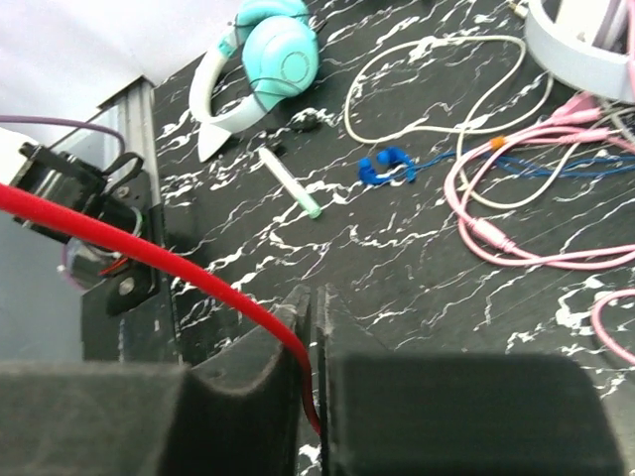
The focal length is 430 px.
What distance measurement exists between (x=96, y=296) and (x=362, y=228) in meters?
0.334

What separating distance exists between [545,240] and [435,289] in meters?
0.088

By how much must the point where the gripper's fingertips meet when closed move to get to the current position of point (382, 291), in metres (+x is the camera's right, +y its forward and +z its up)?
(0.055, 0.203, -0.024)

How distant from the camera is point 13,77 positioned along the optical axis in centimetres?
65.0

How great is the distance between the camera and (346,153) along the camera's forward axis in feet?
1.436

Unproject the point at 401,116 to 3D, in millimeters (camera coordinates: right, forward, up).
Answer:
(84, 427, 121)

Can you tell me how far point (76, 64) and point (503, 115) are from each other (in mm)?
616

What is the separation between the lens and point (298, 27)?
1.534 feet

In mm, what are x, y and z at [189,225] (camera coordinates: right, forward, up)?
(-146, 498, 14)

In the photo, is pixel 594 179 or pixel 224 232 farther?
pixel 224 232

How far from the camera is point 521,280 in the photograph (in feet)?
1.005

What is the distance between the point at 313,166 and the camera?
0.451 m

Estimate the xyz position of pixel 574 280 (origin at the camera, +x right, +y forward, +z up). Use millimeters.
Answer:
(179, 290, -29)

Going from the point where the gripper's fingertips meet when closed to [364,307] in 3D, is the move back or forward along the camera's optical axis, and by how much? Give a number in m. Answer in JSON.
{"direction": "forward", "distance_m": 0.203}

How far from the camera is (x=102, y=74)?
2.229 ft

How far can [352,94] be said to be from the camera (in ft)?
1.551

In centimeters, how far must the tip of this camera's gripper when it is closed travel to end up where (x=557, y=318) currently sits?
21.6

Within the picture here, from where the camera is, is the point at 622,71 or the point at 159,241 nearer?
the point at 622,71

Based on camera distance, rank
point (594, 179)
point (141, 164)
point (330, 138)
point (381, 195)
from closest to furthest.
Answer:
1. point (594, 179)
2. point (381, 195)
3. point (330, 138)
4. point (141, 164)

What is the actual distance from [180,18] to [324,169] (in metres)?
0.387

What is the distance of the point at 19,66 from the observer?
64.1 centimetres

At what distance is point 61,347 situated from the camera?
50.4 cm

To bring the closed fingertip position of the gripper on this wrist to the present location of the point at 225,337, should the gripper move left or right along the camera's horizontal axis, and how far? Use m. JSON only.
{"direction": "left", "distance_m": 0.083}

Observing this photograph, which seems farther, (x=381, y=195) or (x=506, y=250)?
(x=381, y=195)

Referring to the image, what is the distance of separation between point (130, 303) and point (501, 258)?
382 millimetres

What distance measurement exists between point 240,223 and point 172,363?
0.508 feet

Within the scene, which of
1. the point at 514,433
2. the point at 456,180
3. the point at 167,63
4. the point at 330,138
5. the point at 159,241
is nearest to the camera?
the point at 514,433
